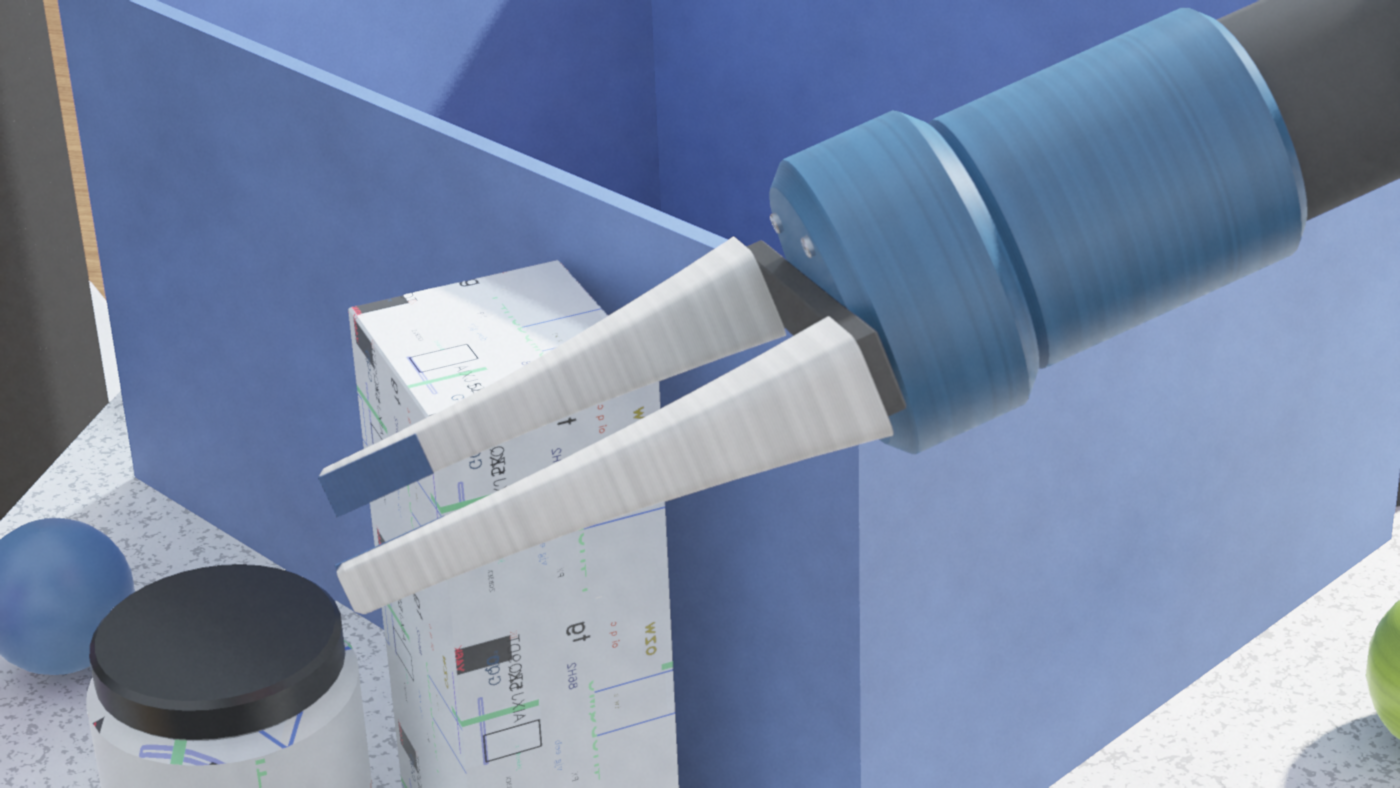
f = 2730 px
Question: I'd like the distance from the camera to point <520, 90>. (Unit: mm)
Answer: 1185

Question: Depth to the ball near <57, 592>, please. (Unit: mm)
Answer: 960

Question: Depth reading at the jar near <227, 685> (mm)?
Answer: 822

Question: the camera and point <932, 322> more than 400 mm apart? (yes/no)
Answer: yes

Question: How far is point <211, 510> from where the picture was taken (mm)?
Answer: 1075

